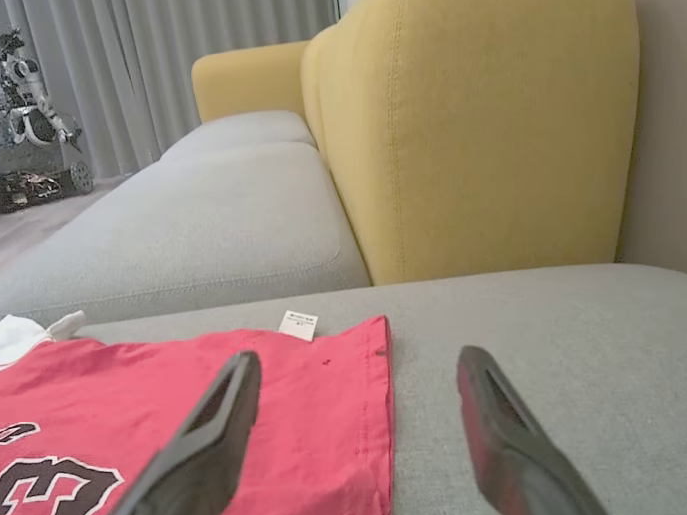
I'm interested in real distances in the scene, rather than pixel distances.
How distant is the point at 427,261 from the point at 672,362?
0.326 meters

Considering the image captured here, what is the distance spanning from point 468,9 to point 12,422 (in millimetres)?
529

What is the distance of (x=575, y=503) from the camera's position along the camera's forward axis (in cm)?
6.7

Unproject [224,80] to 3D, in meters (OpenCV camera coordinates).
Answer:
(-0.639, -0.942, 2.815)

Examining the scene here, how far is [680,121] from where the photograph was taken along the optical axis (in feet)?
1.745

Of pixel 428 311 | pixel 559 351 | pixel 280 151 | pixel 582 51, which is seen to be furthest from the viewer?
pixel 280 151

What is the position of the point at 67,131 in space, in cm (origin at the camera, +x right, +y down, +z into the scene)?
(-170.8, -77.1, 319.2)

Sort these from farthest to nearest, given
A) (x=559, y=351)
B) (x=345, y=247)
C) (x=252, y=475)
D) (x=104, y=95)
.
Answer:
(x=104, y=95), (x=345, y=247), (x=559, y=351), (x=252, y=475)

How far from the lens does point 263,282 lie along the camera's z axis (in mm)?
645

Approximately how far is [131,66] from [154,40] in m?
0.233

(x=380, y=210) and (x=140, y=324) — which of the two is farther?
(x=380, y=210)

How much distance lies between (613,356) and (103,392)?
341 millimetres

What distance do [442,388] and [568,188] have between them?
38.3cm

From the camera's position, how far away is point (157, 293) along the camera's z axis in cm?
63.6

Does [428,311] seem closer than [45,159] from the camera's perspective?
Yes

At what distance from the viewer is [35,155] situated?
123.89 inches

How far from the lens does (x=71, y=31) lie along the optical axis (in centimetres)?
340.3

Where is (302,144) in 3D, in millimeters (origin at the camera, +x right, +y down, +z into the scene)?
(-124, -339, 1567)

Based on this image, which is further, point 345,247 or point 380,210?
point 345,247

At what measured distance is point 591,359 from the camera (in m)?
0.313

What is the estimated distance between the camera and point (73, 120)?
334.5cm

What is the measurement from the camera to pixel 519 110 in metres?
0.545

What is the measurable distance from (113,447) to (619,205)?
1.957 ft
